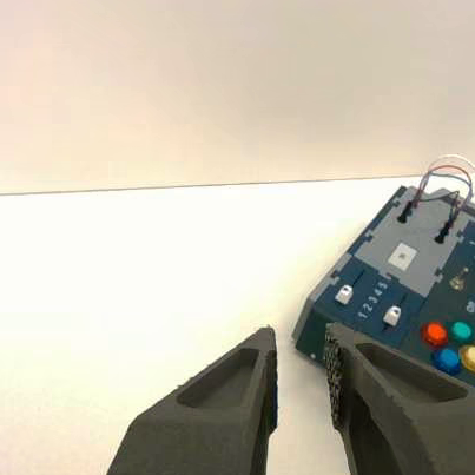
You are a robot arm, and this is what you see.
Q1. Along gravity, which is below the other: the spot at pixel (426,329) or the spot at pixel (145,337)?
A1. The spot at pixel (145,337).

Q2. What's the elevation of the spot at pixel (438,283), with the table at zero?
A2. Around 3.3 inches.

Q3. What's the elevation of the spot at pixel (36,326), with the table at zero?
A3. Around 0.0 inches.

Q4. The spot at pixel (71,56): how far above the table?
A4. Around 7.6 inches.

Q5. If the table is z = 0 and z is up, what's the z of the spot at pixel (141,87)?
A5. Around 6.1 inches.

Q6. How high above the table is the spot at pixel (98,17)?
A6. Around 9.4 inches.

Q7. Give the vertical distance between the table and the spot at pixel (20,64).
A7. Around 7.1 inches.

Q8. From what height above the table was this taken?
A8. Around 19.3 inches.

